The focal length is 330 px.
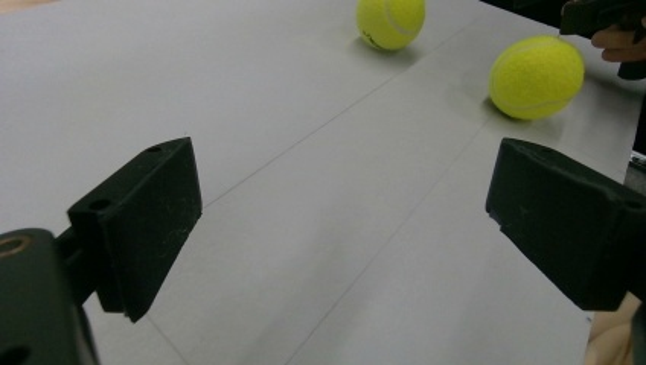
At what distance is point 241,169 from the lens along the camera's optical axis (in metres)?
0.211

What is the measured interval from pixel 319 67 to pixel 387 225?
17.5 centimetres

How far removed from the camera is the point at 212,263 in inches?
6.59

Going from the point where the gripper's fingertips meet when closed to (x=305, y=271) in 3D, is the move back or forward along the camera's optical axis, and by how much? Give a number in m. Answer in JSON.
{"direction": "forward", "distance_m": 0.064}

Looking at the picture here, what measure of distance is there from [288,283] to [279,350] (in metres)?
0.031

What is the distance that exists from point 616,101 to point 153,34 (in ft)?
1.520

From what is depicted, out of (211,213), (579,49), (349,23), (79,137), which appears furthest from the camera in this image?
(579,49)

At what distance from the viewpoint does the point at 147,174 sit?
2.41 inches

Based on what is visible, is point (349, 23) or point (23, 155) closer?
point (23, 155)

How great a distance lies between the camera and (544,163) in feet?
0.265

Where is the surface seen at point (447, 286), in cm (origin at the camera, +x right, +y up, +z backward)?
(6.7, -5.6, -17.7)

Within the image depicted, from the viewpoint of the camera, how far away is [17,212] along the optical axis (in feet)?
0.560

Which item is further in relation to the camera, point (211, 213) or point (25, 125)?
point (25, 125)

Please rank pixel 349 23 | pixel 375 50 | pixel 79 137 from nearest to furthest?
pixel 79 137 < pixel 375 50 < pixel 349 23

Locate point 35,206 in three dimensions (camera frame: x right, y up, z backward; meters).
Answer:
(-0.153, -0.012, -0.174)

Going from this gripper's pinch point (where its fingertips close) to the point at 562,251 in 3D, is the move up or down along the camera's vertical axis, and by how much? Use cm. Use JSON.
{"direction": "down", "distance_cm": 2.1}

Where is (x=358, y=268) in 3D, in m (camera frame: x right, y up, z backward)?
(0.019, -0.046, -0.177)

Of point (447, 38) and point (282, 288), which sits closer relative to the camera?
point (282, 288)

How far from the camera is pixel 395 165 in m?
0.234

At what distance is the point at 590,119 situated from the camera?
12.13 inches

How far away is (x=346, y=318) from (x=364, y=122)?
0.154m

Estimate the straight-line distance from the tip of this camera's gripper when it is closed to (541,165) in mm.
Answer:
56

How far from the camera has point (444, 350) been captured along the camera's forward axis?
155 millimetres

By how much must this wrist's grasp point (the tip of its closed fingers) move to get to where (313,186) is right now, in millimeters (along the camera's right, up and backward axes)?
(-11, -7, -103)

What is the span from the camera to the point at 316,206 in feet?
0.657

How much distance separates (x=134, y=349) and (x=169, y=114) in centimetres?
15.7

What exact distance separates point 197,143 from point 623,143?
356 mm
